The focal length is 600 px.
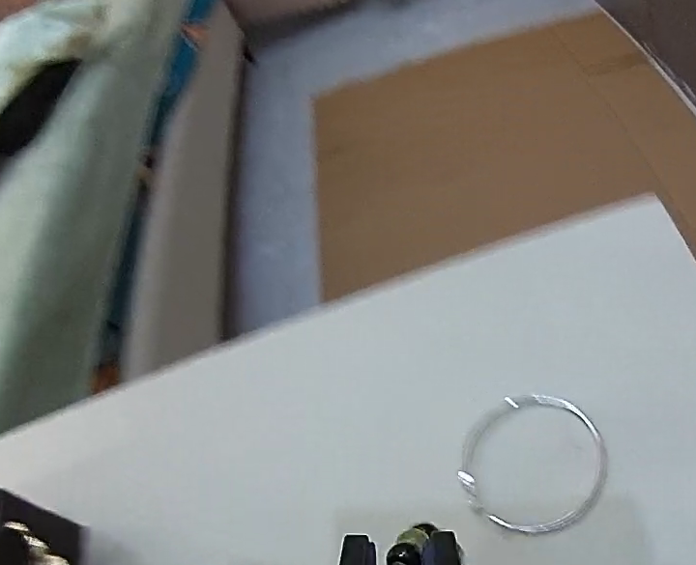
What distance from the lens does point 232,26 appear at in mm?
1424

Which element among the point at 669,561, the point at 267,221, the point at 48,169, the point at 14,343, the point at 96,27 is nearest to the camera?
the point at 669,561

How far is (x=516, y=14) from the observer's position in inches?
48.54

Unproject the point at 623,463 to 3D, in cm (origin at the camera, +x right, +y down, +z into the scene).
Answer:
(9.4, 5.9, 18.0)

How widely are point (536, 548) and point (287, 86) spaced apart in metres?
1.363

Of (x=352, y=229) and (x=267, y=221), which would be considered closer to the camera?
(x=352, y=229)

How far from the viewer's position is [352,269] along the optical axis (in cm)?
92.6

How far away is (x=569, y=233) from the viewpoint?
248 mm

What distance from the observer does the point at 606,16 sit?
1110 mm

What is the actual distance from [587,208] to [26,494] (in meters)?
0.779

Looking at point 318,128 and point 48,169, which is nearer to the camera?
point 48,169

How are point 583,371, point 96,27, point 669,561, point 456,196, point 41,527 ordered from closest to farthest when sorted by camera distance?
point 669,561 → point 583,371 → point 41,527 → point 96,27 → point 456,196

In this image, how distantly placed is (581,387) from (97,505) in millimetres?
237

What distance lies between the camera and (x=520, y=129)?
38.35 inches

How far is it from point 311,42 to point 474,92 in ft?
1.964

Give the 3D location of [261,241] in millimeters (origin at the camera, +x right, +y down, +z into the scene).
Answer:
(-154, -75, 1060)

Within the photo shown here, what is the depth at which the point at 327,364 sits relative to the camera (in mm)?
260

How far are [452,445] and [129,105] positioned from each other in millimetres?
735

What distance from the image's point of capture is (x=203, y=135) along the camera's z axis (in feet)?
3.292

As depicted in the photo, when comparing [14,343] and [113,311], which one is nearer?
[14,343]

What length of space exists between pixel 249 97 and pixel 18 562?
1.406m

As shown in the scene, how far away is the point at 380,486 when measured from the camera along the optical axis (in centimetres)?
21.5

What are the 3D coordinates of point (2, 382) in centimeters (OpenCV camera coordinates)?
(-27.6, 6.6, 41.3)
